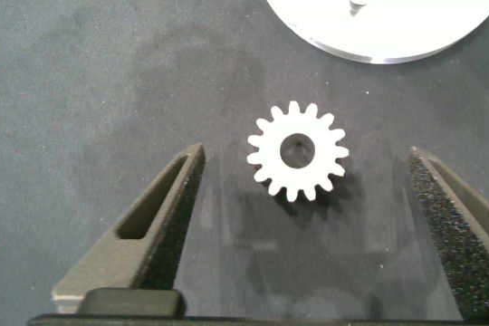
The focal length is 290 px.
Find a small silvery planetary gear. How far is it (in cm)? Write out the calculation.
Location: (294, 129)
Opposite edges: (295, 199), (300, 110)
Apparent size = √((300 - 295)² + (199 - 110)²) = 89 px
Physical size ≈ 3.8 cm
Distance from the camera = focal length × physical size / apparent size = 290 × 3.8 / 89 = 12.4 cm
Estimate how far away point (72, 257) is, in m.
0.143
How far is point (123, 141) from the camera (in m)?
0.149
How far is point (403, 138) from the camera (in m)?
0.150
